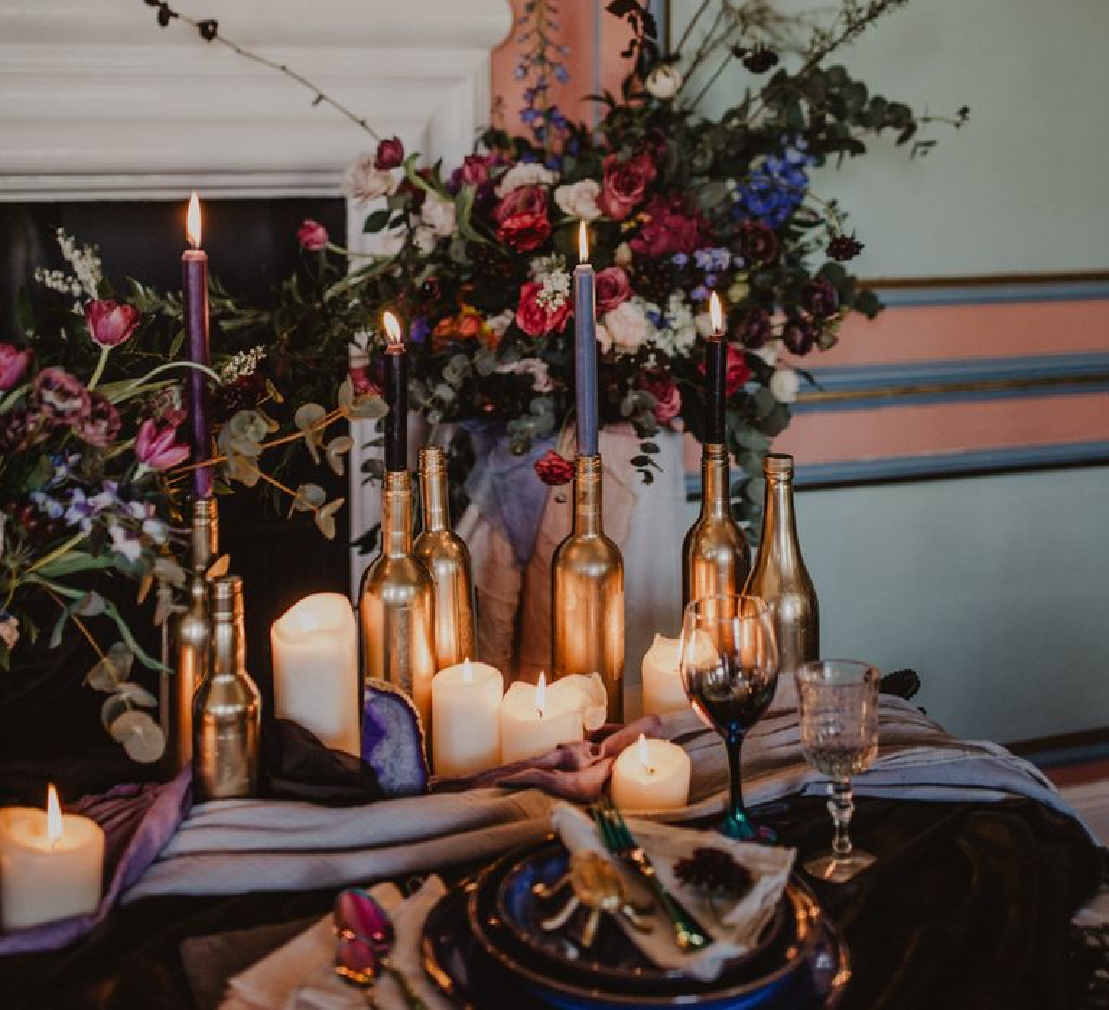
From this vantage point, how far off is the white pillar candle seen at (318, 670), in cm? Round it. Approximately 219 centimeters.
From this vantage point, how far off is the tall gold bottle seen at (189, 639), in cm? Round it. Approximately 211 centimeters.
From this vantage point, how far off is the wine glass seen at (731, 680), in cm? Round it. Approximately 206 centimeters.
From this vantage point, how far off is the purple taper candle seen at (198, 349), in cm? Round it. Approximately 207 centimeters.
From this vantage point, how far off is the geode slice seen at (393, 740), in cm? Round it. Approximately 213 centimeters.
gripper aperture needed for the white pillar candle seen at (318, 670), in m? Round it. Approximately 0.09 meters.
